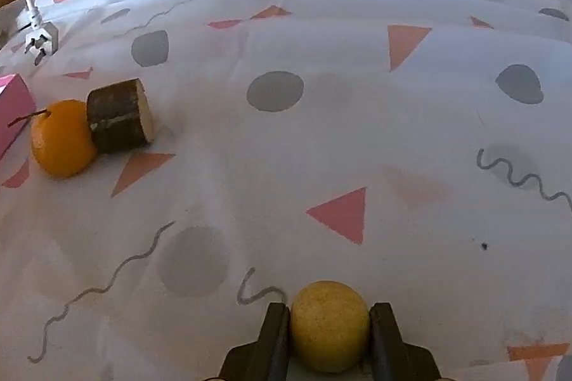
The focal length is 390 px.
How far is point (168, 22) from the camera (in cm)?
26.7
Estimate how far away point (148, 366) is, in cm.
11.5
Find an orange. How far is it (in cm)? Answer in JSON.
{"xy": [63, 139], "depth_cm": 15.4}
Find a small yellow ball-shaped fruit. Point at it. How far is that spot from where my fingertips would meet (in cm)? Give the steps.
Where the fingertips would meet: pixel (331, 318), depth ≈ 12.9 cm
Small yellow ball-shaped fruit: pixel (329, 326), depth ≈ 10.8 cm
Forward = object depth - fingertip depth = 10.8 - 12.9 = -2.1 cm
Right of the fingertips ≈ -0.1 cm
Down from the fingertips ≈ -0.3 cm
Distance = √(forward² + right² + down²) = √((-2.1)² + (-0.1)² + (-0.3)²) = 2.1 cm
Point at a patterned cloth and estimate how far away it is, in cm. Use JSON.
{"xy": [464, 161], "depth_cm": 17.1}
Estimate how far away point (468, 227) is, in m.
0.150
